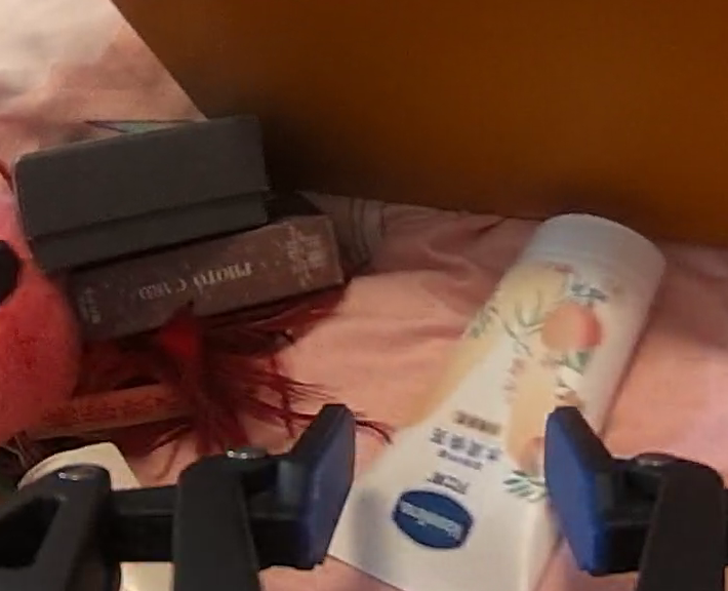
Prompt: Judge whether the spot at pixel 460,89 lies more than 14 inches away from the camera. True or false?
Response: false

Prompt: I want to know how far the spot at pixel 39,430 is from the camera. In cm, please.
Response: 22 centimetres

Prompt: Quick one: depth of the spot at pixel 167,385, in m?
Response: 0.23 metres

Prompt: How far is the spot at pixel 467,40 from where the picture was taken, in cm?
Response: 17 centimetres

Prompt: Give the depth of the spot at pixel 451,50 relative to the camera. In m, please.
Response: 0.18 metres

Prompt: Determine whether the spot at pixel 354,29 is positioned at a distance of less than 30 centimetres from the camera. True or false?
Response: true

